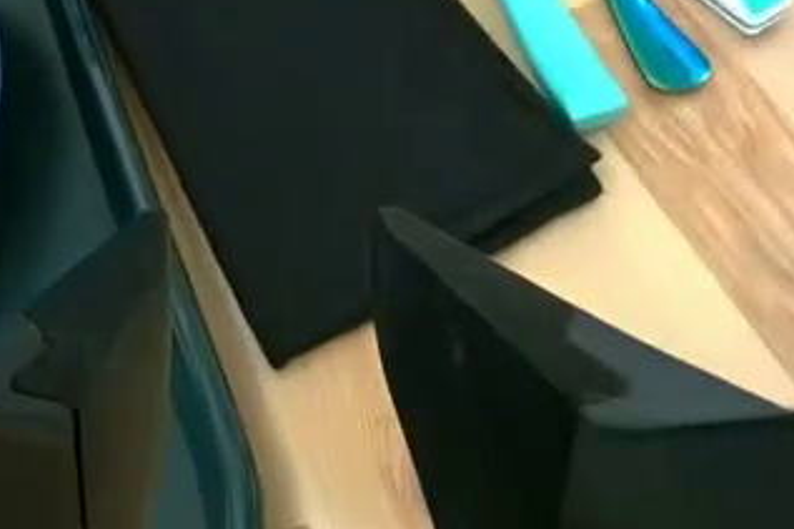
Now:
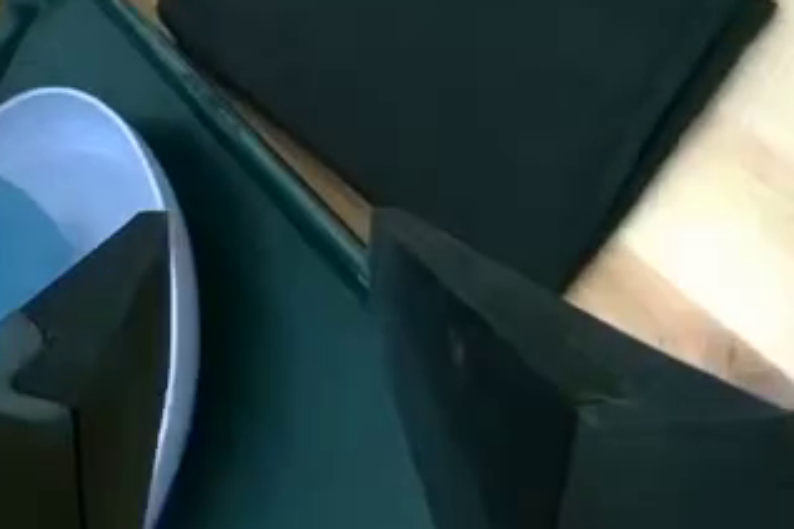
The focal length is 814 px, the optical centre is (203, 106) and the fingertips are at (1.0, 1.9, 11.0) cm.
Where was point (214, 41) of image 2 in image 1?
out of view
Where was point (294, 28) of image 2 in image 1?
[194, 2]
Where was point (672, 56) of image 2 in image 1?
[506, 192]
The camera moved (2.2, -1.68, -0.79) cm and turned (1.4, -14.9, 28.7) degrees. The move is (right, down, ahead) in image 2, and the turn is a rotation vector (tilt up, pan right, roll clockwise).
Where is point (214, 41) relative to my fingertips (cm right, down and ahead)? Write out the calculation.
In image 1: out of view, so can't triangulate
Depth ≈ 34.8 cm
Right of the camera = (x − centre x) × depth / focal length = (214 − 203) × 34.8 / 814 = 0.5 cm
Down from the camera = (y − centre y) × depth / focal length = (41 − 106) × 34.8 / 814 = -2.8 cm
From the fingertips = (right, down, depth) − fingertips = (0.5, -2.8, 34.8) − (1.0, 1.9, 11.0) = (-0.5, -4.7, 23.8) cm
If I closed now, would that point be between the fingertips? no
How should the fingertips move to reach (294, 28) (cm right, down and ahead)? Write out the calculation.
In image 1: (194, 2)
Lens distortion: small
Corrected for the turn = (194, 2) rotated by (-1.4, 14.9, -28.7) degrees = (355, -16)
Disparity in x = 355 − 294 = 61 px
Pixels from centre = 355 − 203 = 152 px
Depth = (focal length × move right − pixels from centre × move ahead) / disparity = (814 × 2.2 − 152 × (-0.79)) / 61 = (1790.8 − (-120.08)) / 61 = 1910.88 / 61 = 31.3 cm
Right of the camera = (x − centre x) × depth / focal length = (294 − 203) × 31.3 / 814 = 3.5 cm
Down from the camera = (y − centre y) × depth / focal length = (28 − 106) × 31.3 / 814 = -3.0 cm
From the fingertips = (right, down, depth) − fingertips = (3.5, -3.0, 31.3) − (1.0, 1.9, 11.0) = (2.5, -4.9, 20.3) cm
If I closed now, would that point be between the fingertips? no
